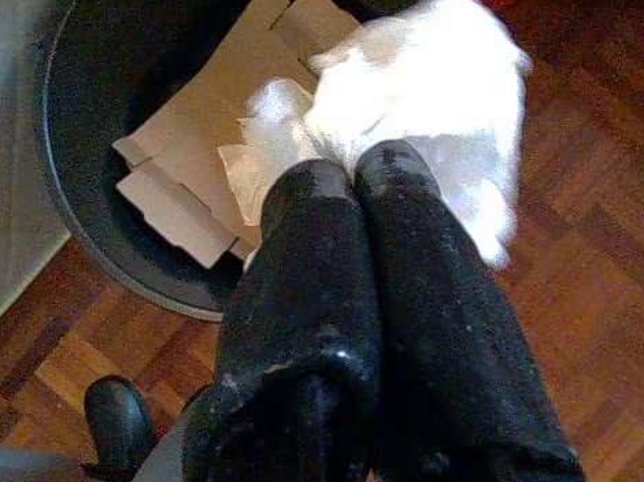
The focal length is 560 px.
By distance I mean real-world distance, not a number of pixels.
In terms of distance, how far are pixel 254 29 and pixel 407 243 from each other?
0.453 meters

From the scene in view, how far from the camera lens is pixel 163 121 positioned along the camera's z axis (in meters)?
0.509

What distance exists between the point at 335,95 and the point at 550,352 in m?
0.649

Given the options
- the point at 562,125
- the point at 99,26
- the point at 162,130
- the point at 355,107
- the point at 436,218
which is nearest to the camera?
the point at 436,218

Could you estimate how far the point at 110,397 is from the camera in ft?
2.156

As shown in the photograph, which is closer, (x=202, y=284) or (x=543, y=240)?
(x=202, y=284)

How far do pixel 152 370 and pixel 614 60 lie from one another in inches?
26.26

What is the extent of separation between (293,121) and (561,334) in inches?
25.68

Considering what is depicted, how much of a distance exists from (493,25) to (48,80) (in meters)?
0.336

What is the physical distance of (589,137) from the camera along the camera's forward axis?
0.647 meters

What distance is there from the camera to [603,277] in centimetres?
65.9

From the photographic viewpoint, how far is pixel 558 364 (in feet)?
2.185

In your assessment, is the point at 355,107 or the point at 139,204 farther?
the point at 139,204

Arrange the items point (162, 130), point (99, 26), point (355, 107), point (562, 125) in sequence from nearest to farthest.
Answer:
point (355, 107), point (99, 26), point (162, 130), point (562, 125)

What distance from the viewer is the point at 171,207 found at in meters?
0.482

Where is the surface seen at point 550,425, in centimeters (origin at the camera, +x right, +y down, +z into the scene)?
(2.5, 2.0, 5.9)

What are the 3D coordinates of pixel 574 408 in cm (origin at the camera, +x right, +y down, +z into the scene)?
(31.3, 20.9, 66.8)

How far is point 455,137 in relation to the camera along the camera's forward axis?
0.111 metres

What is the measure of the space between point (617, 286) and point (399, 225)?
69.3 cm

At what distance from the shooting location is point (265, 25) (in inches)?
18.31

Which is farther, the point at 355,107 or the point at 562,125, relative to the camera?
the point at 562,125

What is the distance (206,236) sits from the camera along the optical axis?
0.488 m

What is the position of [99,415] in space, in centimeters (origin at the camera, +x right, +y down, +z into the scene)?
(-26.5, 20.8, 65.7)
